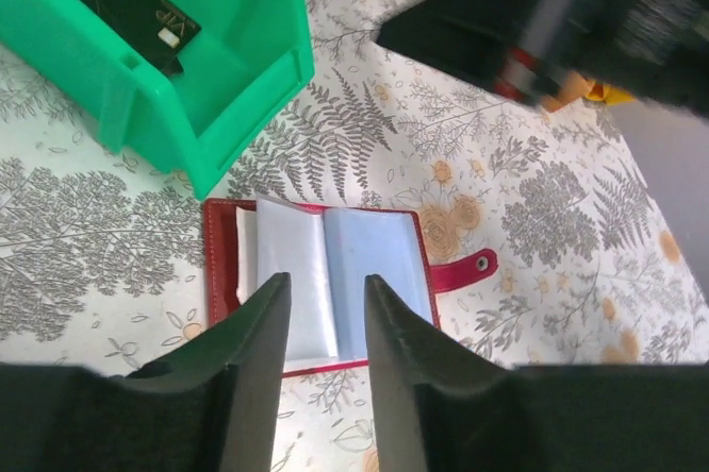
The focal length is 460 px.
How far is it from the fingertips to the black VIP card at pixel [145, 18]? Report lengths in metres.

0.220 m

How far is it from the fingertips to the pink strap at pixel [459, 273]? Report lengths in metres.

0.203 m

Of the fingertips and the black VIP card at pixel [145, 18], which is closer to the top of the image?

the black VIP card at pixel [145, 18]

